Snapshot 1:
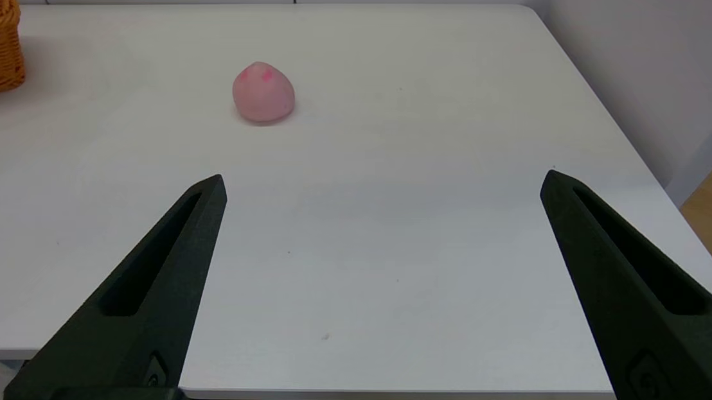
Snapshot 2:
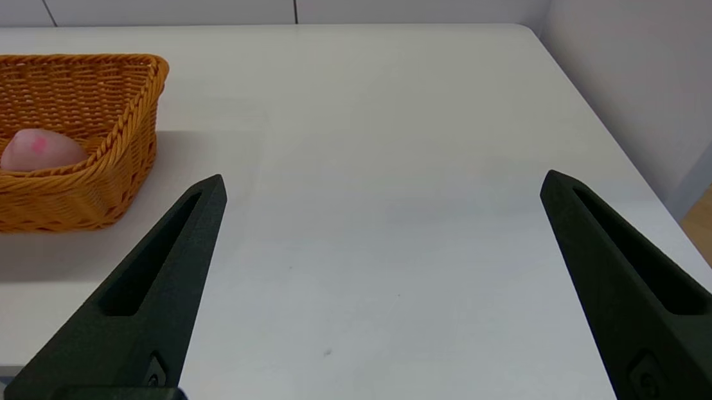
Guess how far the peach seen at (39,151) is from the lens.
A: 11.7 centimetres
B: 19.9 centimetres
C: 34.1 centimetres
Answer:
C
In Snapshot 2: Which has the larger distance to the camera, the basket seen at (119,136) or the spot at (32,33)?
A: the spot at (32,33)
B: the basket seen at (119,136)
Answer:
A
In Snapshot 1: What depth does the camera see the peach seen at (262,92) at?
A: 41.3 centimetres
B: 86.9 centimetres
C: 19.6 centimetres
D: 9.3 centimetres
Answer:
A
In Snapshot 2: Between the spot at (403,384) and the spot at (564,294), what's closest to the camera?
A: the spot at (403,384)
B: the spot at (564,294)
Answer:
A
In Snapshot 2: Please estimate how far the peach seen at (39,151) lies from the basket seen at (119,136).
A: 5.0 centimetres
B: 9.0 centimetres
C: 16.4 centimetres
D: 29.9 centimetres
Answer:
B
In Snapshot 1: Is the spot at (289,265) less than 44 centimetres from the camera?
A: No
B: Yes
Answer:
B
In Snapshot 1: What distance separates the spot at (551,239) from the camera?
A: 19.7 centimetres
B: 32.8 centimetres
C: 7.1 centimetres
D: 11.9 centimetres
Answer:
B
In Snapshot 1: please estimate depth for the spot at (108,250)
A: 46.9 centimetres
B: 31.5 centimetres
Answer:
B
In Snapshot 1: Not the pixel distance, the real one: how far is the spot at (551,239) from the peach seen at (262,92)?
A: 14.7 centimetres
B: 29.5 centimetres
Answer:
B
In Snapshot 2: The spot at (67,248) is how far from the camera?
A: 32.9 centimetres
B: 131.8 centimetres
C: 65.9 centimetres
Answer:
A
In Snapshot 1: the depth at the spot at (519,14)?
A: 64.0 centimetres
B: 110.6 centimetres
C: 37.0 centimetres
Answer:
A
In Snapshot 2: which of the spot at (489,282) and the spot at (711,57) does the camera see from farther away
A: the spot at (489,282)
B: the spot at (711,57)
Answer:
B
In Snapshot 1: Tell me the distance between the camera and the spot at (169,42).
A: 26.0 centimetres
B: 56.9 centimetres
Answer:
B
